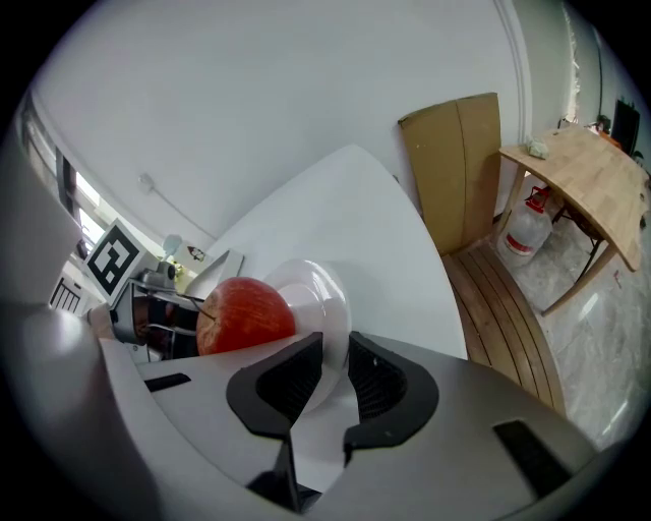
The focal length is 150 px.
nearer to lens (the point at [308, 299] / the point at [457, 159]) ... point at [308, 299]
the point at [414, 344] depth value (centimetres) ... 8.9
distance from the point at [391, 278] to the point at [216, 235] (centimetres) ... 95.2
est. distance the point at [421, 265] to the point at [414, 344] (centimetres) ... 6.0
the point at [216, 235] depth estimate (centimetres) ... 74.7
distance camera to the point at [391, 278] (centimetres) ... 12.0
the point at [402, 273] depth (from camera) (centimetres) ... 11.8
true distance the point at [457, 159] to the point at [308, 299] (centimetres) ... 87.1
